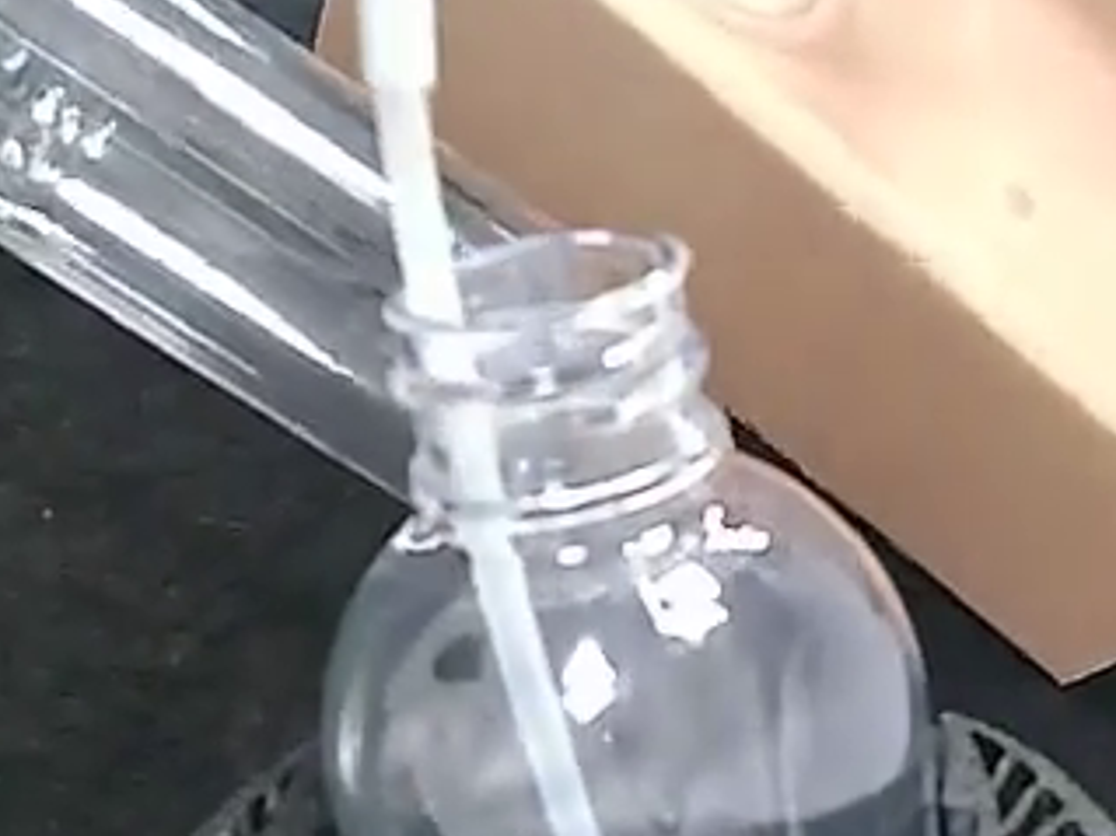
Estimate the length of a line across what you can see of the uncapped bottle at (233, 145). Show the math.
Real size ~ 4.3 cm
Edges: (119, 322), (298, 46)
Size in pixels = sqrt((298 - 119)**2 + (322 - 46)**2) = 329 px
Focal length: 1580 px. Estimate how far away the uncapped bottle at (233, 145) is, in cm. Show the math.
Distance = focal length * real size / size in pixels = 1580 * 4.3 / 329 = 20.7 cm
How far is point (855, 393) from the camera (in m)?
0.23
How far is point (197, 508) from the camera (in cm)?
21.2
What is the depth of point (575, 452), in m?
0.12
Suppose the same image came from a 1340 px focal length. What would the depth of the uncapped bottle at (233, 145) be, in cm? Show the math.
Distance = focal length * real size / size in pixels = 1340 * 4.3 / 329 = 17.5 cm
